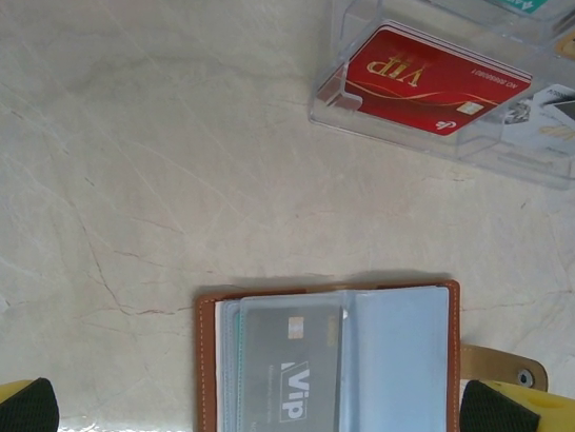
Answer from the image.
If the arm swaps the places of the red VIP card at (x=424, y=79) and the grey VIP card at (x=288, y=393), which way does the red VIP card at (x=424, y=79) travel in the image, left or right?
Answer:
left
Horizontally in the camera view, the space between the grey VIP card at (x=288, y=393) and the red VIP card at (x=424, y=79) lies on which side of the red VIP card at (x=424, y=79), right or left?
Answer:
left
